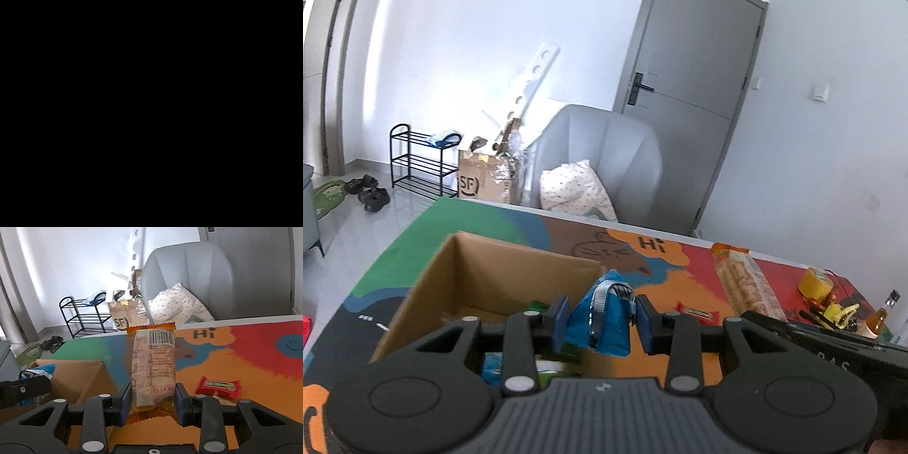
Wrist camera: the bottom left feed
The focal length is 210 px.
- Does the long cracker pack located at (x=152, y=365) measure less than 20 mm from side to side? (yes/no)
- no
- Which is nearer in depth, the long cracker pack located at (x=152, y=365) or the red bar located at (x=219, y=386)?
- the long cracker pack
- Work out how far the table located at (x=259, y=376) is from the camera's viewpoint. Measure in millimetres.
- approx. 329 mm
